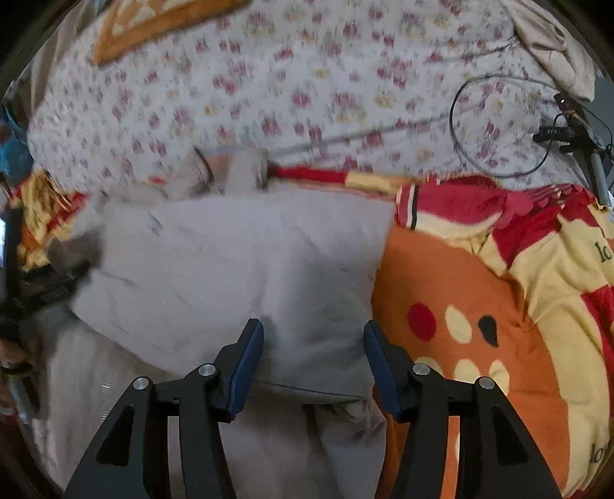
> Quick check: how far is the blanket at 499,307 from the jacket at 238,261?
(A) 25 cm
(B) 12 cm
A
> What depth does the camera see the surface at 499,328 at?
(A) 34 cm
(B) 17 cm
B
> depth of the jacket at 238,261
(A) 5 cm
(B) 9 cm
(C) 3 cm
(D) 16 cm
D
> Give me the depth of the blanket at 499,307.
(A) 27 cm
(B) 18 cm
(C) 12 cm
B
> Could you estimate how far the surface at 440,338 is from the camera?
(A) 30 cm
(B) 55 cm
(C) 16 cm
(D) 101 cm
C
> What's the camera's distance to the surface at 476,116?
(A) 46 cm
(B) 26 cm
B
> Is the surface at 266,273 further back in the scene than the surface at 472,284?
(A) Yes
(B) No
B
